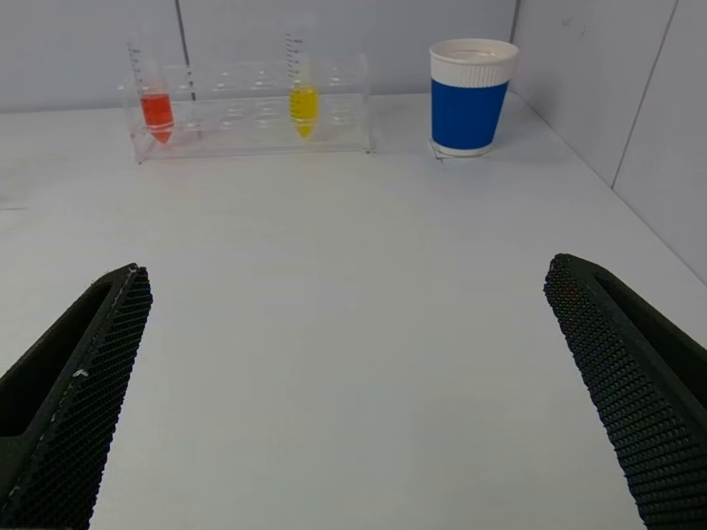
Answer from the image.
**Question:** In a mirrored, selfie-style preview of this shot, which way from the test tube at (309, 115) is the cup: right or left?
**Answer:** Left

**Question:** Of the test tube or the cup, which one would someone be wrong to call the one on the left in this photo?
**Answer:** The cup

